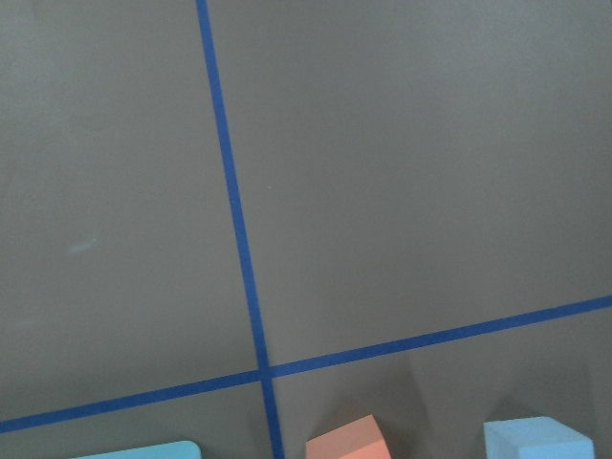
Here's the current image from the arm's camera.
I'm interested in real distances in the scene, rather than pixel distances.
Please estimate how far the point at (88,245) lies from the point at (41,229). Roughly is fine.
5 centimeters
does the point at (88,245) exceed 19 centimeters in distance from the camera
yep
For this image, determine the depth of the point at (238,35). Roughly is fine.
42 centimeters
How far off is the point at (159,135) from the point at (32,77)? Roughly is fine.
13 centimeters
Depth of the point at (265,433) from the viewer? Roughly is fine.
39 centimeters
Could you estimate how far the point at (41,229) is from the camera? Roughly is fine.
40 centimeters
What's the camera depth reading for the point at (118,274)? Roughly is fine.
40 centimeters
